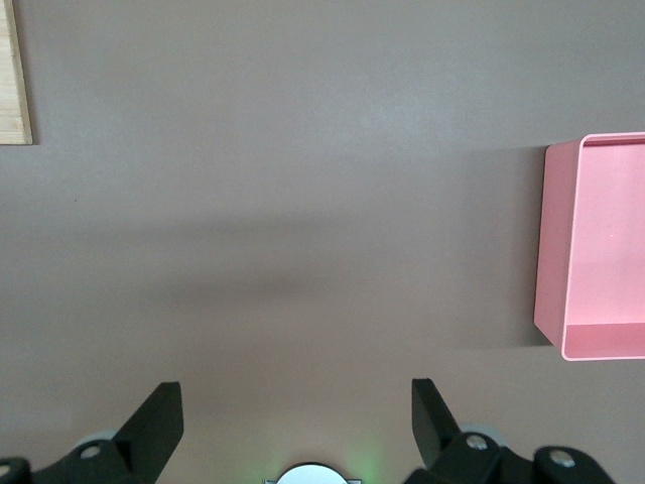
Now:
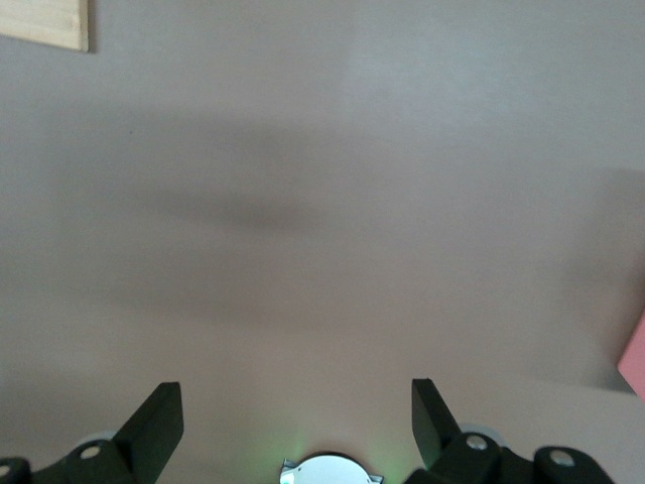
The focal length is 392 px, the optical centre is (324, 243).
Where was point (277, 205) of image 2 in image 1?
[205, 236]
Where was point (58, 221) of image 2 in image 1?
[25, 287]
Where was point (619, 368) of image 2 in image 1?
[535, 323]
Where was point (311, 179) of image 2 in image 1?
[228, 210]
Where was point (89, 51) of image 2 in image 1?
[34, 143]
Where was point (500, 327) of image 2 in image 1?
[420, 306]
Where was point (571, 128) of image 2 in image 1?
[424, 127]
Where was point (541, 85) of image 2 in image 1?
[389, 99]
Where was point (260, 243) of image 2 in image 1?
[198, 272]
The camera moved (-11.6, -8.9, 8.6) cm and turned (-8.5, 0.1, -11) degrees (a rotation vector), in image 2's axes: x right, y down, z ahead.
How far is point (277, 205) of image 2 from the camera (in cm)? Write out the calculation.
Match in image 1: (205, 236)
Lens distortion: small
Without the rotation = (205, 236) rotated by (8.5, -0.1, 11) degrees = (211, 154)
Shift in x = 211 - 277 = -66 px
Pixels from centre = 211 - 324 = -113 px
Depth = (focal length * move right - pixels from centre * move ahead) / shift = (392 * (-11.6) - (-113) * 8.6) / (-66) = (-4547.2 - (-971.8)) / (-66) = -3575.4 / (-66) = 54.2 cm
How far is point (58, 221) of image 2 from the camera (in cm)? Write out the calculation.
Match in image 1: (25, 287)
Lens distortion: small
Without the rotation = (25, 287) rotated by (8.5, -0.1, 11) degrees = (25, 171)
Shift in y = 171 - 221 = -50 px
Pixels from centre = 171 - 243 = -72 px
Depth = (focal length * move down - pixels from centre * move ahead) / shift = (392 * (-8.9) - (-72) * 8.6) / (-50) = (-3488.8 - (-619.2)) / (-50) = -2869.6 / (-50) = 57.4 cm
